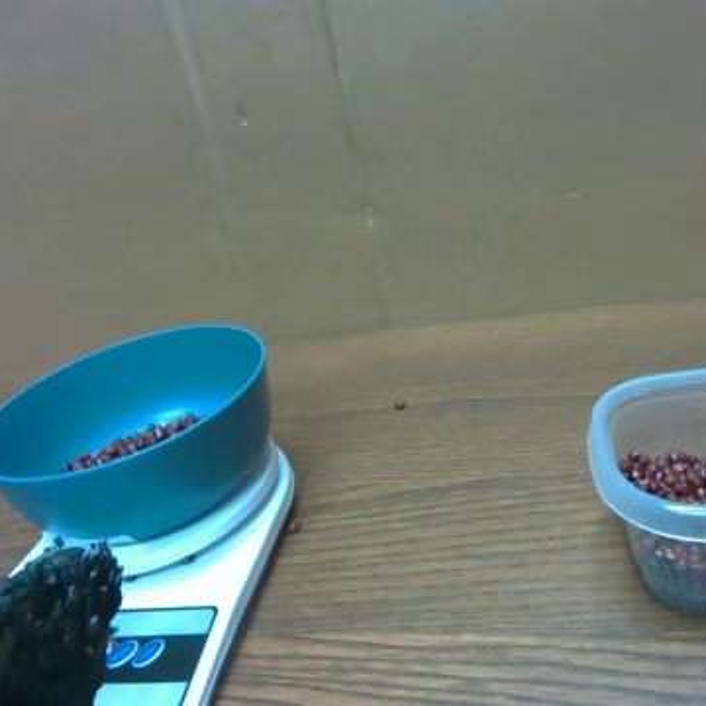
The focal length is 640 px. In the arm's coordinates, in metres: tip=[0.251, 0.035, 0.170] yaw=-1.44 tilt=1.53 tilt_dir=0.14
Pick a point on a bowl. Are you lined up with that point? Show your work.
Bowl: pixel (126, 436)
Going straight down, the gripper lands: below the picture
Offset right in the picture ≈ -0.239 m
Offset up in the picture ≈ 0.294 m
Picture right, in the arm's axes = (cos(yaw), sin(yaw)) = (cos(-1.44), sin(-1.44)) = (0.130, -0.991)
Picture up, in the arm's axes = (-sin(yaw), cos(yaw)) = (0.991, 0.130)
Move = offset right · picture right + offset up · picture up = -0.239 · (0.130, -0.991) + 0.294 · (0.991, 0.130) = (0.260, 0.275) m
Target = tip + move = (0.251, 0.035) + (0.260, 0.275) = (0.511, 0.310) m
Distance to move = √(0.260² + 0.275²) = 0.378 m
Lined up (within 0.02 m)? 0.378 ≥ 0.02, so no
